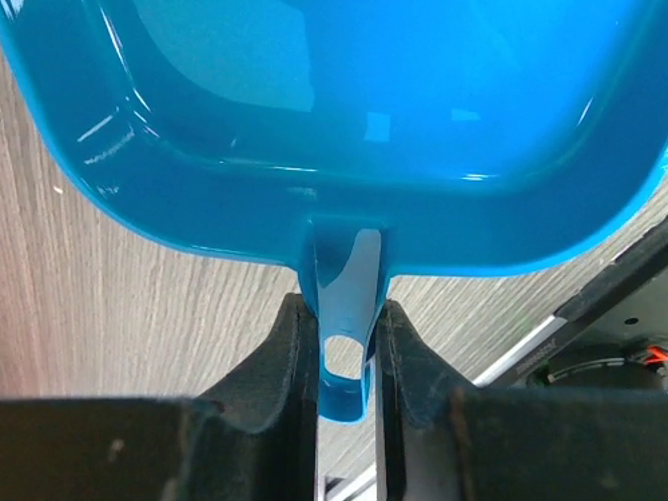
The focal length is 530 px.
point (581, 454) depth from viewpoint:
32 millimeters
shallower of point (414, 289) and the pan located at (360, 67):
The pan located at (360, 67)
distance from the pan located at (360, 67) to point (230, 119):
33 millimeters
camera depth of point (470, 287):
230 millimeters
